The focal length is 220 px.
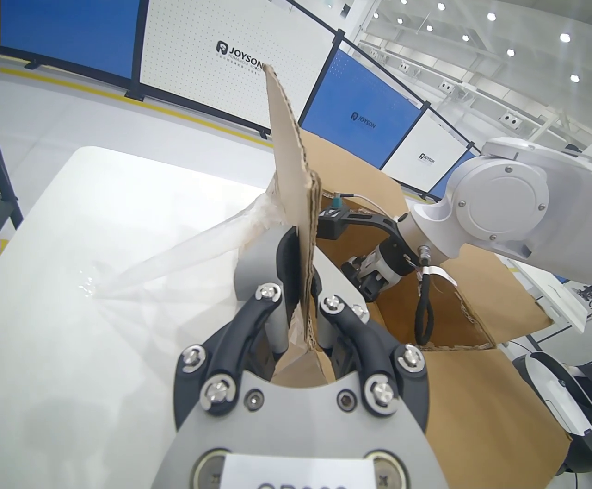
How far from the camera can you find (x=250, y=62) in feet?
6.17

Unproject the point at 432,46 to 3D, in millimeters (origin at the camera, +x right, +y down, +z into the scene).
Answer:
(2754, -4159, 4277)

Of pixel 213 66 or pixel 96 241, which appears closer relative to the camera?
pixel 96 241

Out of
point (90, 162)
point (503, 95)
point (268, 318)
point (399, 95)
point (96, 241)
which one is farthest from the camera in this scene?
point (503, 95)

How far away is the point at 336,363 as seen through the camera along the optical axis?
8.9cm

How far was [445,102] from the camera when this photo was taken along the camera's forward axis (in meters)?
4.35

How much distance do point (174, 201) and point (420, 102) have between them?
333.0 centimetres

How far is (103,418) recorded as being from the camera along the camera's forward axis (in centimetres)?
18.9

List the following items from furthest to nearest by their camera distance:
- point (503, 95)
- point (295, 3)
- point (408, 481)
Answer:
1. point (503, 95)
2. point (295, 3)
3. point (408, 481)

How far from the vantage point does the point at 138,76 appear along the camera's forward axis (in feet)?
5.61

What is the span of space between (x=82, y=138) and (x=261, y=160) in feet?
4.20

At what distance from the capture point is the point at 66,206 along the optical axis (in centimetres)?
30.5

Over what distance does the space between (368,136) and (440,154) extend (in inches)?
58.64

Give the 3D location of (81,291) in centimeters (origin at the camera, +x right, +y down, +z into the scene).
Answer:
(-26.1, 5.5, 24.9)

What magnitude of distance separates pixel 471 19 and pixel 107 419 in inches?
260.49

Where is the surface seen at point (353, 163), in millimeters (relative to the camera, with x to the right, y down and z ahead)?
(109, -167, 453)

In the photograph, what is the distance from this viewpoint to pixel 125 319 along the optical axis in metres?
0.25

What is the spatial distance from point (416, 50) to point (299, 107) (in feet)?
13.80

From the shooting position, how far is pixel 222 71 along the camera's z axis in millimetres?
1867

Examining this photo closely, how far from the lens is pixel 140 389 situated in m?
0.22

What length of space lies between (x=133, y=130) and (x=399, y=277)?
1986 mm

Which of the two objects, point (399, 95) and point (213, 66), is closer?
point (213, 66)
